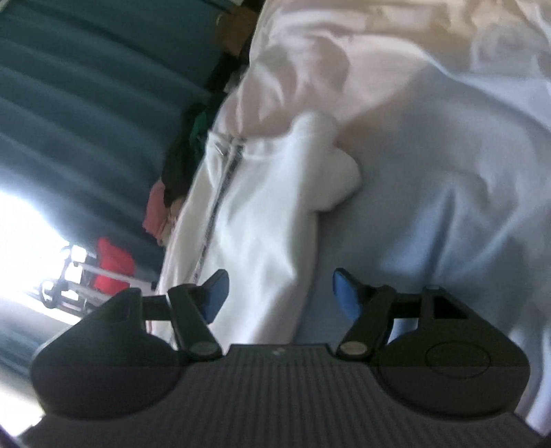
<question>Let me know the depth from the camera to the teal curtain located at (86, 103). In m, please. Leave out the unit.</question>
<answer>0.996</answer>
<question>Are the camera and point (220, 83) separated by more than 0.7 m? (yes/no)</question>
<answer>yes</answer>
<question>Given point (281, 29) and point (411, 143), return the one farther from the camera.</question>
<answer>point (281, 29)</answer>
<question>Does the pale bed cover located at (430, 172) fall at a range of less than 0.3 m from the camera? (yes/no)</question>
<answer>yes</answer>
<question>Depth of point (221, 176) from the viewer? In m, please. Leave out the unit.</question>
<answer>0.281</answer>
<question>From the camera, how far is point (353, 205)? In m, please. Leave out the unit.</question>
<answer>0.167</answer>
